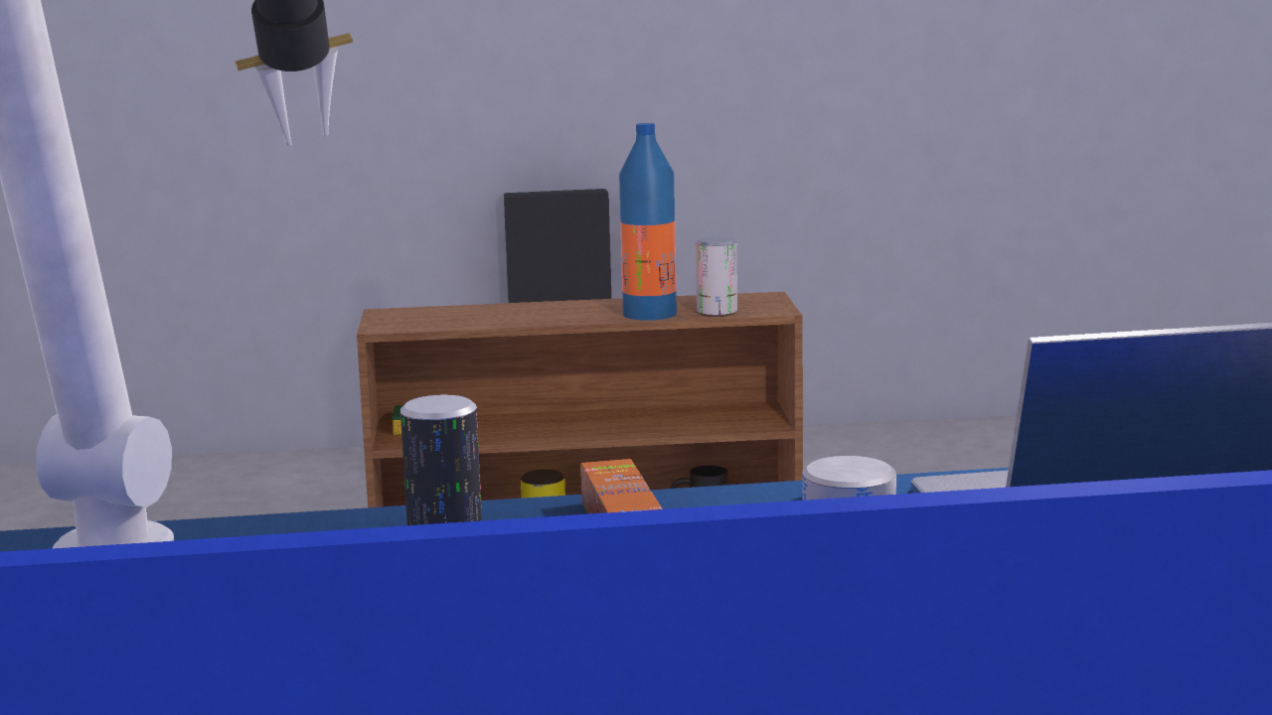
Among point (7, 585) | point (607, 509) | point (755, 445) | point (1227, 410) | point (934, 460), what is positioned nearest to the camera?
point (7, 585)

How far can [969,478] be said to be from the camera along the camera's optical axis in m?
1.703

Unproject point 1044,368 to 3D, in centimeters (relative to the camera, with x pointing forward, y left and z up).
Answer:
(138.4, -31.0, -0.9)

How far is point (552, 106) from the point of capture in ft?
15.727

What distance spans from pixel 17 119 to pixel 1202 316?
424.9cm

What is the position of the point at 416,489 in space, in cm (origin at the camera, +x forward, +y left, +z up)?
(158.1, 19.0, -11.4)

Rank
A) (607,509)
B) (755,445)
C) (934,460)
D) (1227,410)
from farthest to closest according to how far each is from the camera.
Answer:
(934,460), (755,445), (607,509), (1227,410)

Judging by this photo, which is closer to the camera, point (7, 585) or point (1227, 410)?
point (7, 585)

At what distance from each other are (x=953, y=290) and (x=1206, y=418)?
142.06 inches

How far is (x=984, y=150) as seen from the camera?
4.919 m

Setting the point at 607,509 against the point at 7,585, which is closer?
the point at 7,585

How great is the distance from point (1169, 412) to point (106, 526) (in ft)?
2.823

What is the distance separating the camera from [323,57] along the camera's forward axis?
173.2 centimetres

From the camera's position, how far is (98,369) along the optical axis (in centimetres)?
146.0

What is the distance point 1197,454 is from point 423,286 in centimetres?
359.0

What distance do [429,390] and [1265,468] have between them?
6.083ft

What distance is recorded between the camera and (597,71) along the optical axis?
4.781 metres

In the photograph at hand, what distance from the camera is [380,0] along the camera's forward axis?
4.689 meters

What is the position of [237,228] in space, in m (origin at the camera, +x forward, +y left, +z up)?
(4.805, 1.050, 0.339)

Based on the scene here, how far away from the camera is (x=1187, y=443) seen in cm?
144.3

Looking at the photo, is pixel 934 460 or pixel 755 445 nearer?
pixel 755 445

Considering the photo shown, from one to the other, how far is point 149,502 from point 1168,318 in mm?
4043

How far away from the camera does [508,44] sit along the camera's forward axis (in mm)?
4744
